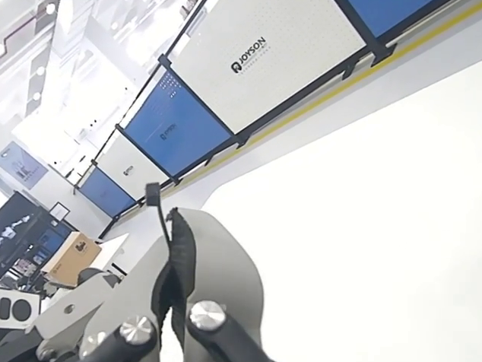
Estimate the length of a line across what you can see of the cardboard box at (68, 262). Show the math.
Real span ≈ 26.7 cm
Opposite edges: (56, 281), (88, 236)
Apparent span = √((88 - 56)² + (281 - 236)²) = 55 px
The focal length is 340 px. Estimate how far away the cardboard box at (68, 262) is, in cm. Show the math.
Depth = focal length × real span / apparent span = 340 × 26.7 / 55 = 165.1 cm
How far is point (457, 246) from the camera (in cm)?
24.6
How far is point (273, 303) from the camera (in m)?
0.359
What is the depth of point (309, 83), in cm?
226.1
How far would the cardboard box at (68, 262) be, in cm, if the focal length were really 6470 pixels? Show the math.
Depth = focal length × real span / apparent span = 6470 × 26.7 / 55 = 3140.9 cm
